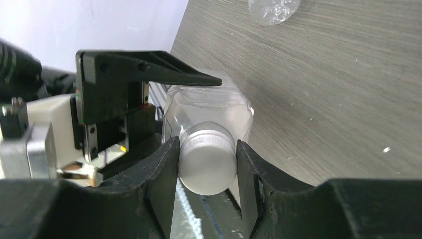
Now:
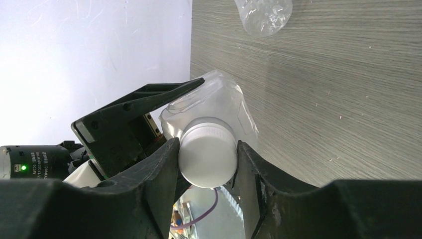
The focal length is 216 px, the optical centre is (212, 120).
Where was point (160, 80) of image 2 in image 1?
[138, 45]
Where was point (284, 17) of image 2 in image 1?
[289, 11]
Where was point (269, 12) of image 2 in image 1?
[276, 1]
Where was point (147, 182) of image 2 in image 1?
on the gripper
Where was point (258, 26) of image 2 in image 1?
[262, 11]
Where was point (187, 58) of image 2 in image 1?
[173, 33]
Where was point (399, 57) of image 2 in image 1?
[379, 74]
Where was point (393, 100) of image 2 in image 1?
[362, 112]
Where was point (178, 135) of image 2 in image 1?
moved
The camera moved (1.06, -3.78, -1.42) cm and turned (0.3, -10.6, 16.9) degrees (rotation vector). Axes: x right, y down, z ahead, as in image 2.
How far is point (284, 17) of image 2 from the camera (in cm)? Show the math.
In image 1: (289, 11)
Lens distortion: small
Without the rotation = (289, 11) rotated by (-0.3, 10.6, -16.9) degrees = (298, -20)
Shift in y = -20 - 17 = -37 px
Pixels from centre = -20 - 120 = -140 px
Depth = (focal length * move down - pixels from centre * move ahead) / shift = (216 * (-3.78) - (-140) * (-1.42)) / (-37) = (-816.48 - 198.8) / (-37) = -1015.28 / (-37) = 27.4 cm
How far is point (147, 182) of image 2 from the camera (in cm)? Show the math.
In image 1: it moves with the camera, so can't triangulate
Depth ~ 7.4 cm
